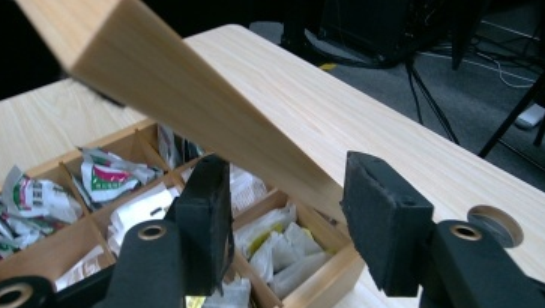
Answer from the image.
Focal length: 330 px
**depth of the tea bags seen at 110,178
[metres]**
0.272

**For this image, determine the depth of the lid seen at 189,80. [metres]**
0.055

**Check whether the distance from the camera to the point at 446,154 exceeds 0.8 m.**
no

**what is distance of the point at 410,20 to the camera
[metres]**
1.638

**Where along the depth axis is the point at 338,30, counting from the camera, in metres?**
1.752

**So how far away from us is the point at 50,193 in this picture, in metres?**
0.254

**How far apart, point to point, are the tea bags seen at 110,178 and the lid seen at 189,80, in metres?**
0.253

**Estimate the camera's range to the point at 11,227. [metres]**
0.236

